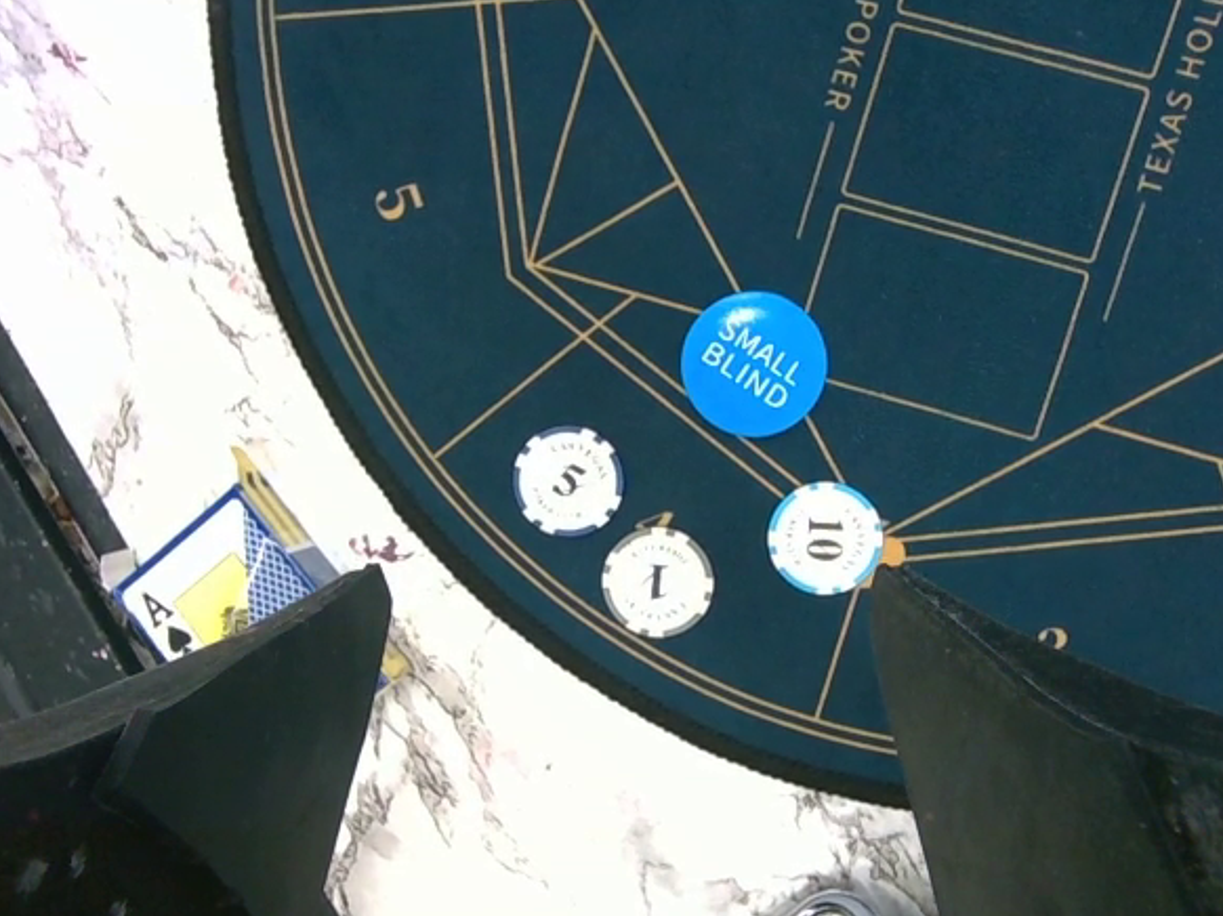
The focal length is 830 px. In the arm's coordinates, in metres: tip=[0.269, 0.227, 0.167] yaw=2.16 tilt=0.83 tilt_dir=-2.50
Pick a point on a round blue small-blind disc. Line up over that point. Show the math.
Round blue small-blind disc: pixel (751, 358)
Spot straight below the gripper: (669, 516)
Error right in the image ≈ 0.030 m
Error up in the image ≈ 0.056 m
Image right, in the arm's axes = (cos(yaw), sin(yaw)) = (cos(2.16), sin(2.16)) = (-0.556, 0.831)
Image up, in the arm's axes = (-sin(yaw), cos(yaw)) = (-0.831, -0.556)
Move = error right × image right + error up × image up = 0.030 × (-0.556, 0.831) + 0.056 × (-0.831, -0.556) = (-0.063, -0.006) m
Goal = tip + move = (0.269, 0.227) + (-0.063, -0.006) = (0.206, 0.221) m
Length of the move = √((-0.063)² + (-0.006)²) = 0.063 m
Lined up before the move (within 0.02 m)? 0.063 ≥ 0.02, so no
